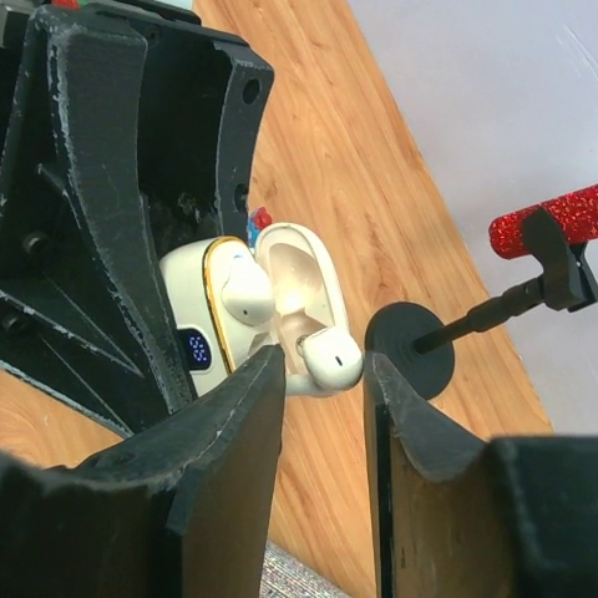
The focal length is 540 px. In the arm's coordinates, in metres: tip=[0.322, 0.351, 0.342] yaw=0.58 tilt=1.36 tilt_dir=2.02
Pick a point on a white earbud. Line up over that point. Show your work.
White earbud: pixel (247, 289)
Spot straight below the gripper: (311, 366)
Gap right in the picture ≈ -0.025 m
Gap up in the picture ≈ 0.013 m
Picture right, in the arm's axes = (cos(yaw), sin(yaw)) = (cos(0.58), sin(0.58)) = (0.836, 0.548)
Picture up, in the arm's axes = (-sin(yaw), cos(yaw)) = (-0.548, 0.836)
Move = gap right * picture right + gap up * picture up = -0.025 * (0.836, 0.548) + 0.013 * (-0.548, 0.836) = (-0.028, -0.003) m
New position = tip + move = (0.322, 0.351) + (-0.028, -0.003) = (0.294, 0.348) m
Length of the move = sqrt((-0.028)^2 + (-0.003)^2) = 0.028 m
Already lined up (within 0.02 m)? 0.028 >= 0.02, so no
